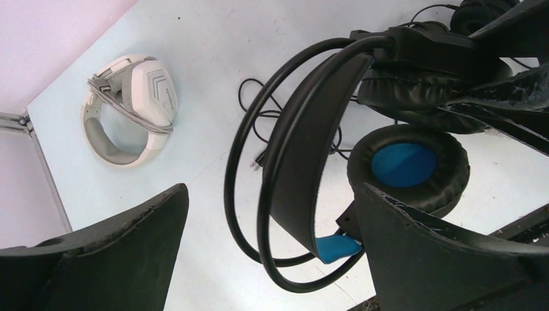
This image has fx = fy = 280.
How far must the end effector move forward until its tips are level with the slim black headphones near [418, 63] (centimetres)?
6.8 centimeters

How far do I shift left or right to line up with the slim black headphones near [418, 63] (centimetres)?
Right 8.9 centimeters

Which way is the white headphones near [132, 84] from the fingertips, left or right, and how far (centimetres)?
Left 22.4 centimeters

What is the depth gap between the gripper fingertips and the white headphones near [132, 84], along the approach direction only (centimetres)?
28.5 centimeters

